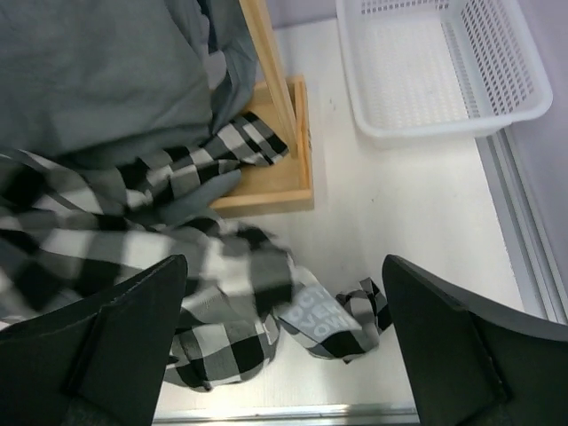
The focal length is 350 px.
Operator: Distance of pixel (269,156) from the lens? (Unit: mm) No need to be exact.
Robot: 603
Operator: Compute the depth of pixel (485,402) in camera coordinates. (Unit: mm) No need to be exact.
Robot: 77
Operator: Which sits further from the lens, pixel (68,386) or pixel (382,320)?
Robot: pixel (382,320)
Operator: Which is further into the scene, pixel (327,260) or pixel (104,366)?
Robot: pixel (327,260)
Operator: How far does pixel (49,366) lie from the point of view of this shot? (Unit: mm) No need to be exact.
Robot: 67
